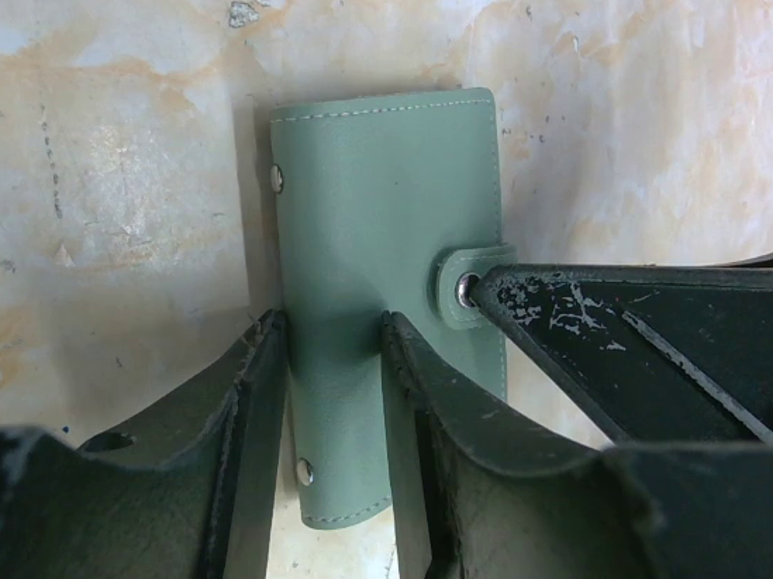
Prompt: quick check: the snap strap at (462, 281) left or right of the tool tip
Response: right

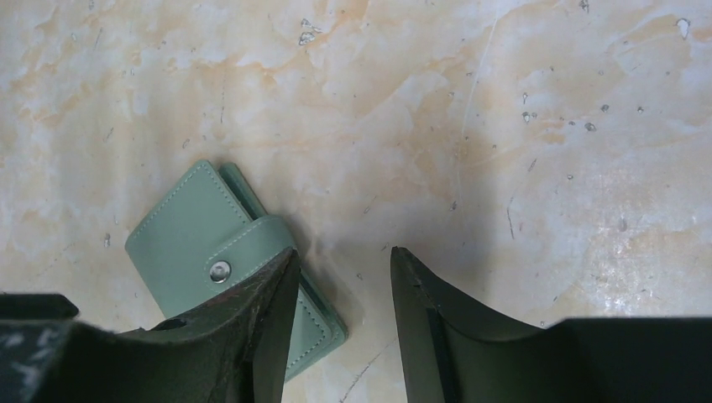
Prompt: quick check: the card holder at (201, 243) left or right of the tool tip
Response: left

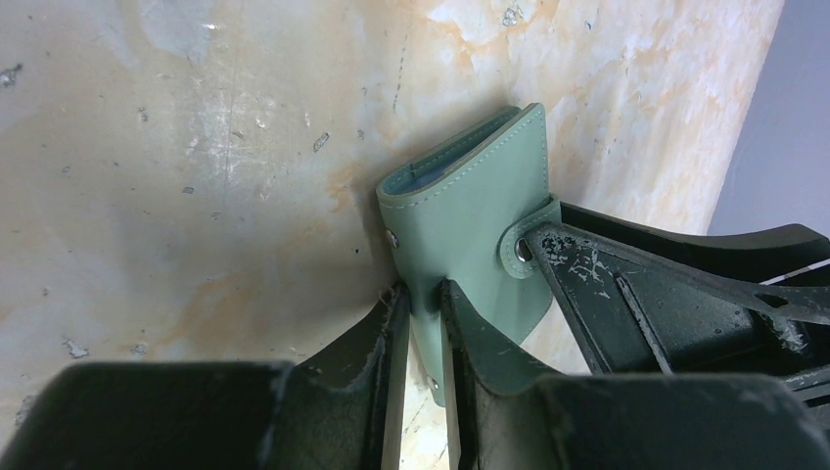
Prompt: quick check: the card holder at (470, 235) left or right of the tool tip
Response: right

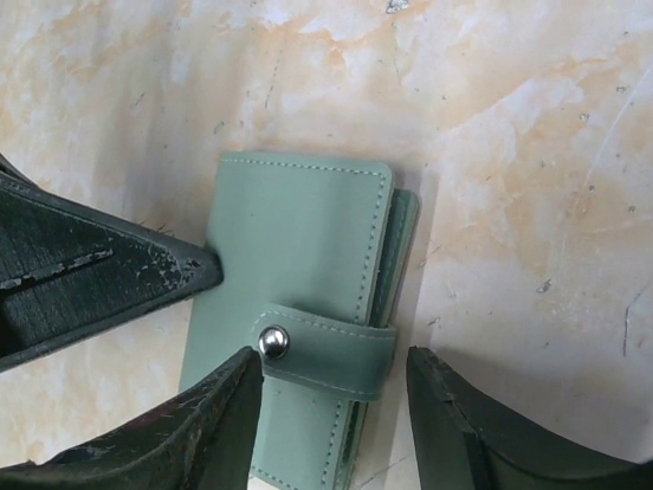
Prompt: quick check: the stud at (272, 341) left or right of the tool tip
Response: left

